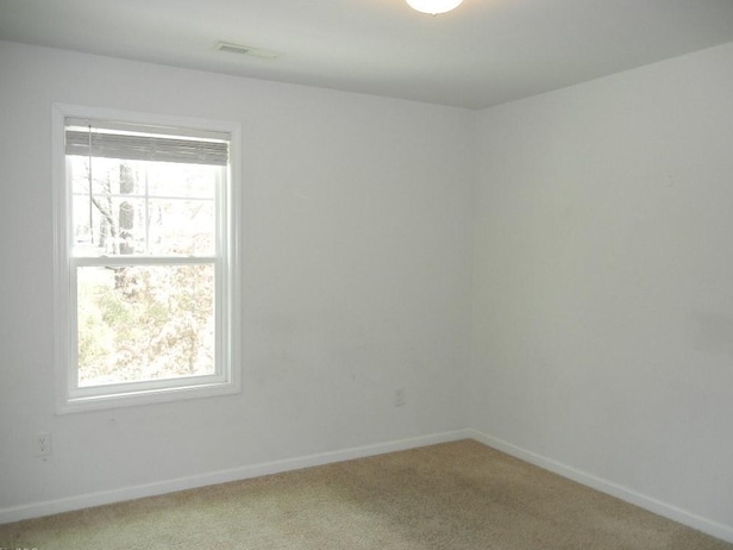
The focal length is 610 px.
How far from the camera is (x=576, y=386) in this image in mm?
3738

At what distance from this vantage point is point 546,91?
385cm

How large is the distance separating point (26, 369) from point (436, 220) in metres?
2.70

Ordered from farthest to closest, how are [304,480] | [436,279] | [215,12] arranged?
[436,279], [304,480], [215,12]

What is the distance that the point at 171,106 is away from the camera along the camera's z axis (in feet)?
11.1

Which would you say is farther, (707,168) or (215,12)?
(707,168)

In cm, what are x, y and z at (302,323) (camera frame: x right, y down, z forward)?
(-40, 30, 386)

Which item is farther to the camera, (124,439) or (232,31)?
(124,439)

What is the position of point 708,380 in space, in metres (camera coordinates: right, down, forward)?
(1.71, 0.53, 3.05)

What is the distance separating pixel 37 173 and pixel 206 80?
3.42 ft

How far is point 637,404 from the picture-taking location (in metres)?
3.38

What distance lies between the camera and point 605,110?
11.5 ft

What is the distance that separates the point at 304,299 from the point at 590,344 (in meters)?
1.77

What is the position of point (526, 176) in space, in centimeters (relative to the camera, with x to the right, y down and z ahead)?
(107, -66, 407)

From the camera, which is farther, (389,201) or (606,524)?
(389,201)

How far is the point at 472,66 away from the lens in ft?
10.8

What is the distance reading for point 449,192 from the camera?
441 cm

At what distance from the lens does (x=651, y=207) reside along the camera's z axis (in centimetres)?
329

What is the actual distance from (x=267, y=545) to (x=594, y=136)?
287 cm

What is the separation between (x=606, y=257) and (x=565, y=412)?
101cm

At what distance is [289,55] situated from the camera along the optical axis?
10.3ft

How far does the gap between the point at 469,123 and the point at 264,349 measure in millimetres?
2218

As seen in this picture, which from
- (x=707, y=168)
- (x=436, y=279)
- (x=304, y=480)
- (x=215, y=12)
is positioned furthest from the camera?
(x=436, y=279)
